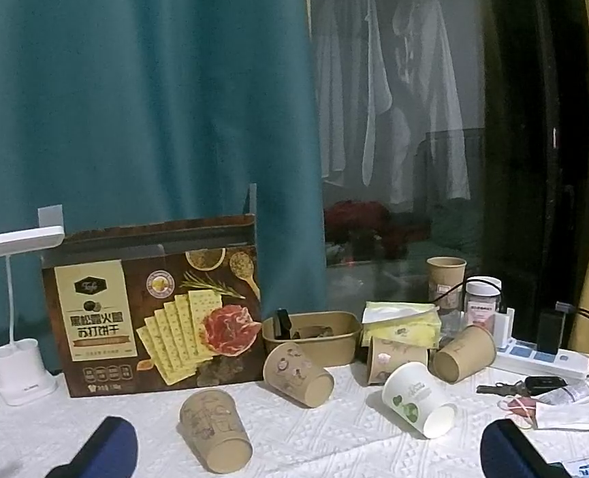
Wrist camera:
Give an estimate of the distance between the tissue box seen at (400, 323) and the white cup seen at (418, 400).
Options: 0.397 meters | 0.086 meters | 0.185 meters

0.185 meters

Give an estimate of the distance between pixel (245, 100) and the printed brown cup seen at (216, 430).
Options: 0.497 meters | 0.104 meters | 1.087 meters | 0.227 meters

0.497 meters

Give an estimate of the distance between pixel (313, 367) and pixel (264, 280).
Options: 0.220 meters | 0.446 meters

0.220 meters

Give an estimate of the distance between pixel (406, 70) and pixel (351, 476).
Options: 1.321 meters | 0.859 meters

1.321 meters

Give an estimate of the distance between pixel (165, 125) and pixel (363, 429).
Options: 0.276 meters | 0.565 meters

0.565 meters

What's the camera's distance to the printed brown cup seen at (216, 430)?
Options: 0.129 meters | 0.230 meters | 0.072 meters | 0.412 meters

0.412 meters

From where this photo was taken, how far away is the tissue box seen at (400, 323)?
Options: 0.627 meters | 1.374 meters | 3.012 meters

0.627 meters

